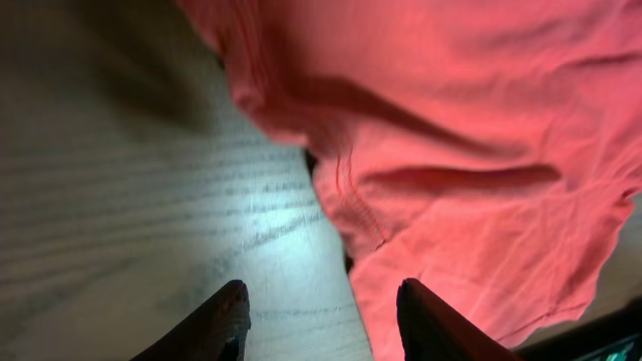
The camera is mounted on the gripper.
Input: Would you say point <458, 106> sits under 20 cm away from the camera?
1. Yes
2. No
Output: 1
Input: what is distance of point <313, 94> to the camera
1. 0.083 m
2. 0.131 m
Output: 2
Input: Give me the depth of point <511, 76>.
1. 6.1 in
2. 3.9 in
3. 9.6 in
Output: 1
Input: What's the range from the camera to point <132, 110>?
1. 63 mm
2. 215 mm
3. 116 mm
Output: 3
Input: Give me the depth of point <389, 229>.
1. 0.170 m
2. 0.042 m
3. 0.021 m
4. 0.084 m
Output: 1
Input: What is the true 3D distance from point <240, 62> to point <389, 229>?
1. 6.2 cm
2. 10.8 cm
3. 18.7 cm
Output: 2
